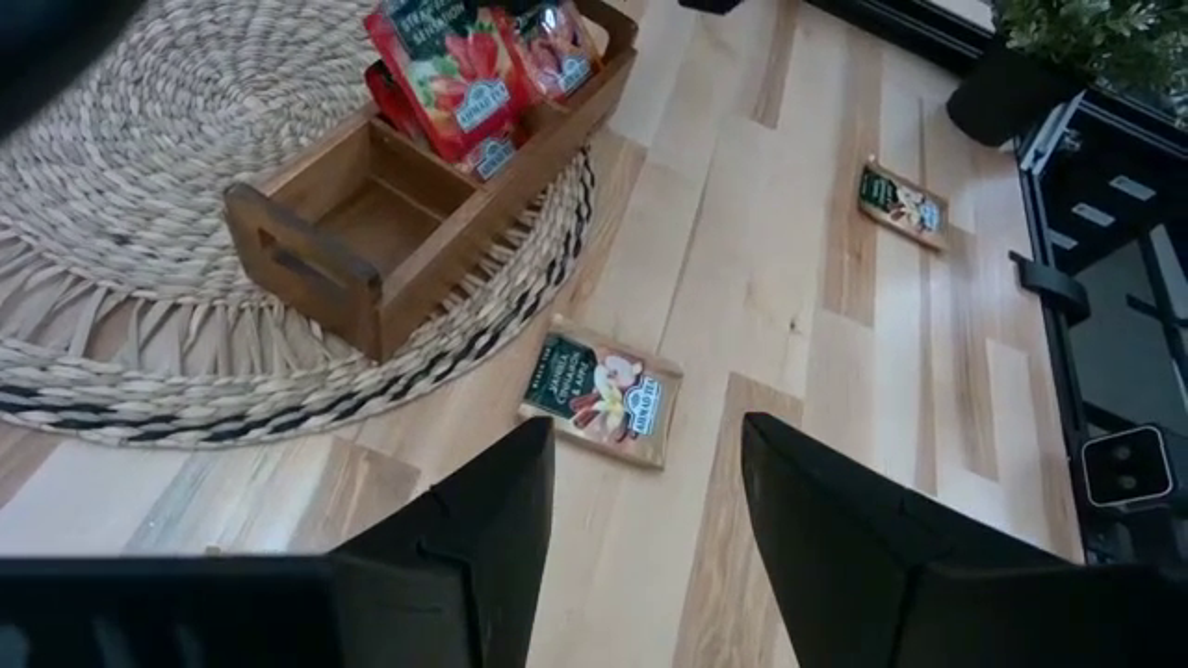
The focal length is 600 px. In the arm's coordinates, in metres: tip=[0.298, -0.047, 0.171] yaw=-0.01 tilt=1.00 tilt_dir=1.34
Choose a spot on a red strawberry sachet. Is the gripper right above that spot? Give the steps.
Red strawberry sachet: pixel (435, 36)
Spot straight below the gripper: (489, 617)
Error right in the image ≈ -0.066 m
Error up in the image ≈ 0.232 m
Image right, in the arm's axes = (cos(yaw), sin(yaw)) = (cos(-0.01), sin(-0.01)) = (1.000, -0.010)
Image up, in the arm's axes = (-sin(yaw), cos(yaw)) = (0.010, 1.000)
Move = error right · image right + error up · image up = -0.066 · (1.000, -0.010) + 0.232 · (0.010, 1.000) = (-0.064, 0.233) m
New position = tip + move = (0.298, -0.047) + (-0.064, 0.233) = (0.234, 0.186) m
Distance to move = √((-0.064)² + 0.233²) = 0.242 m
Lined up (within 0.02 m)? 0.242 ≥ 0.02, so no
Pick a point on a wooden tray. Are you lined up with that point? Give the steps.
Wooden tray: pixel (364, 231)
Spot straight below the gripper: (489, 617)
Error right in the image ≈ -0.084 m
Error up in the image ≈ 0.168 m
Image right, in the arm's axes = (cos(yaw), sin(yaw)) = (cos(-0.01), sin(-0.01)) = (1.000, -0.010)
Image up, in the arm's axes = (-sin(yaw), cos(yaw)) = (0.010, 1.000)
Move = error right · image right + error up · image up = -0.084 · (1.000, -0.010) + 0.168 · (0.010, 1.000) = (-0.082, 0.169) m
New position = tip + move = (0.298, -0.047) + (-0.082, 0.169) = (0.216, 0.122) m
Distance to move = √((-0.082)² + 0.169²) = 0.188 m
Lined up (within 0.02 m)? 0.188 ≥ 0.02, so no
